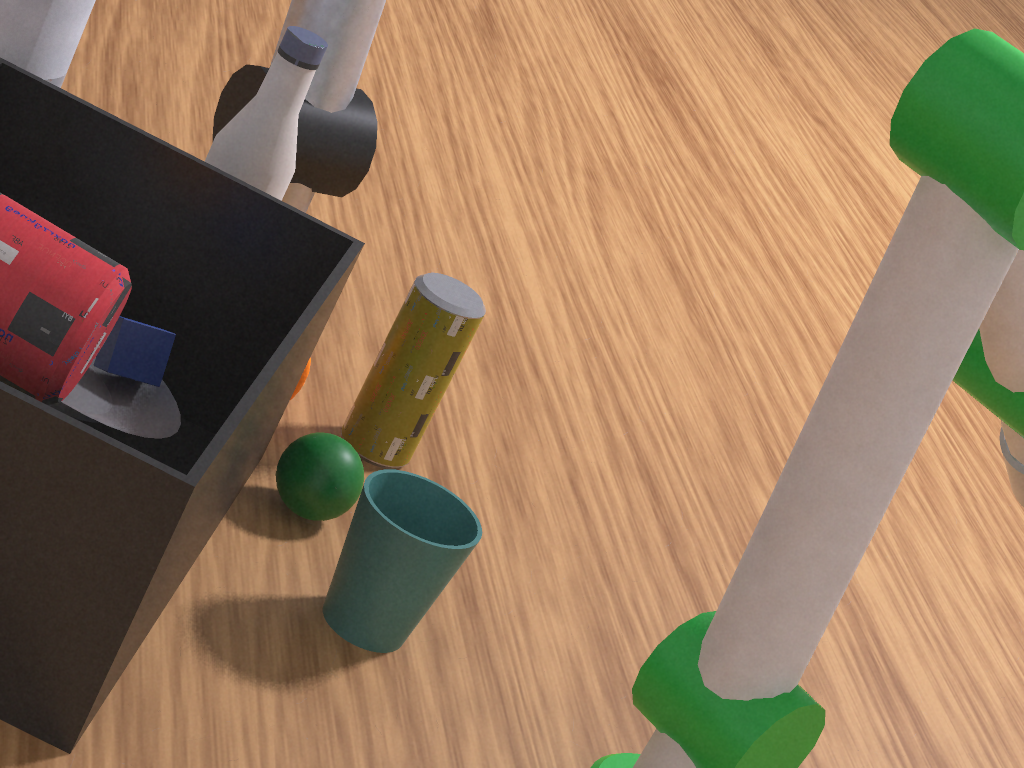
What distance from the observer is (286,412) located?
1524mm

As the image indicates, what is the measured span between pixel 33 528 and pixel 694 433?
850 millimetres

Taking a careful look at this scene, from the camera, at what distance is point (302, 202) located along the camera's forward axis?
1.617 meters

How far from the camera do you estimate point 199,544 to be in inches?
50.10

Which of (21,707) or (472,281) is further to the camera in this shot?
(472,281)

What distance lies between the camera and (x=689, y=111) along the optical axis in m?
2.662

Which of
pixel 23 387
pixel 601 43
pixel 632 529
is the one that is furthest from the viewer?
pixel 601 43

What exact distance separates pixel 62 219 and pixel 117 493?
0.406 m

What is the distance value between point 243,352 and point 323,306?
0.140 meters

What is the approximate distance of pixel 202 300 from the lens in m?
1.411

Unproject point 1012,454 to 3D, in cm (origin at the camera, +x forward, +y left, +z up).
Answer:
(131.5, -30.1, -4.2)

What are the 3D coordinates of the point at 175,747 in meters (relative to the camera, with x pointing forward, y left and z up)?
(1.147, 0.177, -0.191)

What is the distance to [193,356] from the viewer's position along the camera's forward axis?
1427 millimetres

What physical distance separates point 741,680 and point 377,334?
2.004ft

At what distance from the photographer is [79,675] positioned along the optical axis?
3.563 ft

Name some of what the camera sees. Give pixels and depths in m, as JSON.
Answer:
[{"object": "cup", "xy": [397, 561], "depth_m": 1.273}, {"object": "cube", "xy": [136, 351], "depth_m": 1.281}]

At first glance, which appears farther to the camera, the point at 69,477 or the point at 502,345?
the point at 502,345

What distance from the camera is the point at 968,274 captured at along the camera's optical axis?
1.032 m
